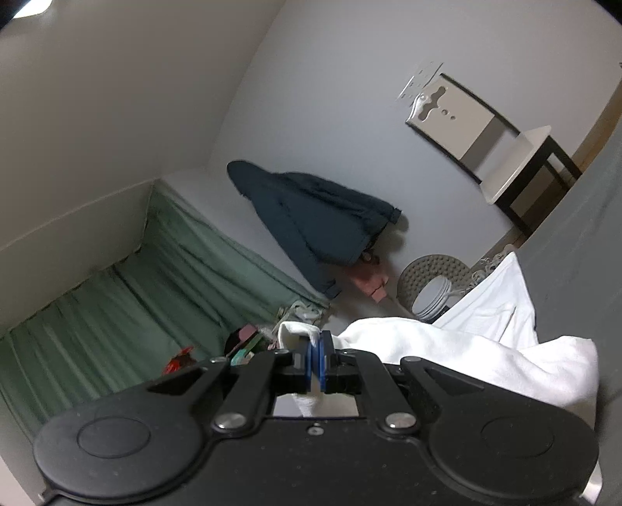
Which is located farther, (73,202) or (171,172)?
(171,172)

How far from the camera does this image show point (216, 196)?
177.8 centimetres

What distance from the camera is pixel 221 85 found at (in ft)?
4.850

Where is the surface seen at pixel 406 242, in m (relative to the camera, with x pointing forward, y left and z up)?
(1.623, -0.523, 0.157)

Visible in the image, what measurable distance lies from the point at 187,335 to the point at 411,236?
153.2cm

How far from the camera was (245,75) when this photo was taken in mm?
1553

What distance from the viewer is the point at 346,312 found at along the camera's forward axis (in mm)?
1648

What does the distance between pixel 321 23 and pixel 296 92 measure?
0.482 metres

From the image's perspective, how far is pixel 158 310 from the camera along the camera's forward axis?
5.571 feet

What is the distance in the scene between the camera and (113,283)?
1.621 meters

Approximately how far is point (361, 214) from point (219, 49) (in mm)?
1276

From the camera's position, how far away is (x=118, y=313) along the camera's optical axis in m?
1.540

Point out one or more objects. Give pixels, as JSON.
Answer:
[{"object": "white garment", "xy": [467, 350]}]

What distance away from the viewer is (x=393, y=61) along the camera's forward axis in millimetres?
1195

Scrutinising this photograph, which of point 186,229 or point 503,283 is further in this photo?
point 186,229

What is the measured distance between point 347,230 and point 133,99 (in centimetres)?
131.3

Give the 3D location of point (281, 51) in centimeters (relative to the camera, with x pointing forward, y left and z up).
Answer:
(139.8, 22.1, 134.1)

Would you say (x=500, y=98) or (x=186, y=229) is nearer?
(x=500, y=98)
